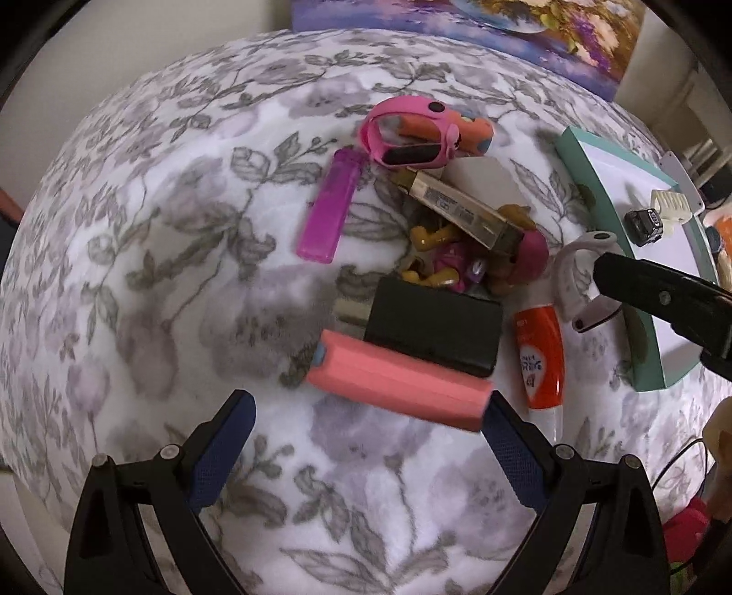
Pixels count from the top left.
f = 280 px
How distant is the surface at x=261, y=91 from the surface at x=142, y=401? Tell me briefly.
About 10.9 inches apart.

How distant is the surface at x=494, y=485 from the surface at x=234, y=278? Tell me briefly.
About 7.1 inches apart.

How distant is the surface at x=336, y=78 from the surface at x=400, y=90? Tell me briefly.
About 2.3 inches apart.

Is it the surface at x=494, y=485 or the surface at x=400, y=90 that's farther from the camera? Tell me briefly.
the surface at x=400, y=90

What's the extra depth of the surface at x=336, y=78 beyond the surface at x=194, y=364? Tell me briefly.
2.0 inches behind.

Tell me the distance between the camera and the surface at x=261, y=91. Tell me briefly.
Somewhere near 7.6 inches.

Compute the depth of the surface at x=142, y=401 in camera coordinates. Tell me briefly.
About 4.8 inches from the camera.

